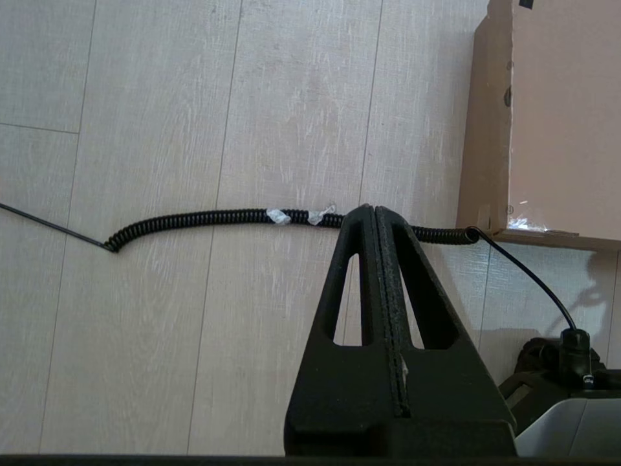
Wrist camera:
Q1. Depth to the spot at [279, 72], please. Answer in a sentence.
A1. In camera coordinates, the spot at [279, 72] has a depth of 65.7 cm.

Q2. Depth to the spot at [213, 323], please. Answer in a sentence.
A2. In camera coordinates, the spot at [213, 323] has a depth of 64.4 cm.

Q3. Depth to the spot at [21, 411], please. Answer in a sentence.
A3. In camera coordinates, the spot at [21, 411] has a depth of 64.3 cm.

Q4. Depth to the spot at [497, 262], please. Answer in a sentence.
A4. In camera coordinates, the spot at [497, 262] has a depth of 64.1 cm.

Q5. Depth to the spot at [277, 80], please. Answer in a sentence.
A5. In camera coordinates, the spot at [277, 80] has a depth of 65.7 cm.

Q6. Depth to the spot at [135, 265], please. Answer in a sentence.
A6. In camera coordinates, the spot at [135, 265] has a depth of 64.8 cm.

